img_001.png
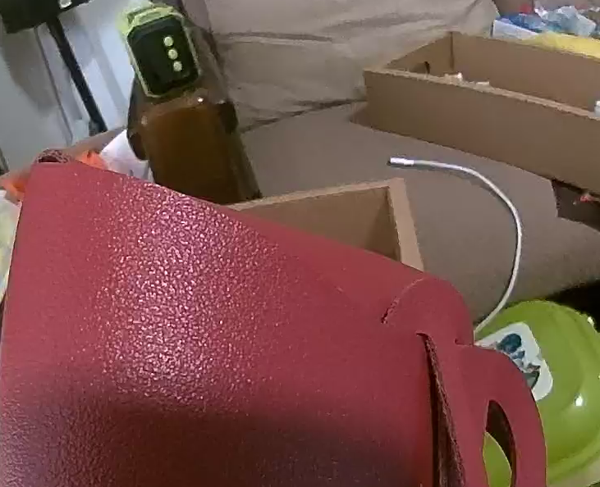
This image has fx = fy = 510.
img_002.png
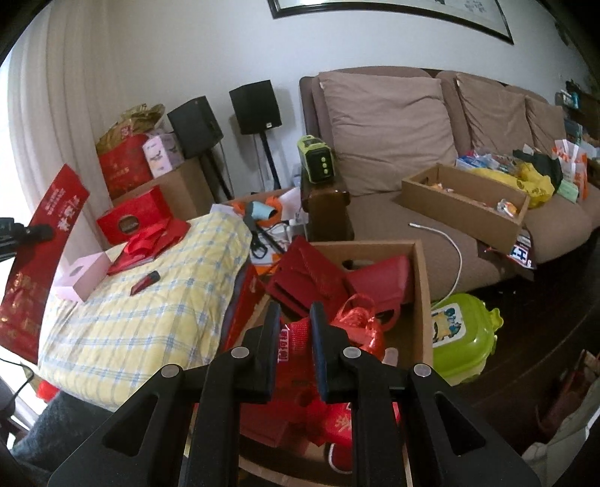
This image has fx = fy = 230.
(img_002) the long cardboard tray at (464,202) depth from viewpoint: 438 millimetres
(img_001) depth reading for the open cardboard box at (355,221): 406 millimetres
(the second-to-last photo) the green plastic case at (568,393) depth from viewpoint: 405 millimetres
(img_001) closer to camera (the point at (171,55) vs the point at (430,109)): the point at (171,55)
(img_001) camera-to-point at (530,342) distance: 466 millimetres
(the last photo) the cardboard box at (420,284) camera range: 283 millimetres
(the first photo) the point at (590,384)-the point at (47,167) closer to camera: the point at (47,167)
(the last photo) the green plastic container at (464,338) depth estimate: 355 millimetres
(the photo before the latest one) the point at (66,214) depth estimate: 62 millimetres
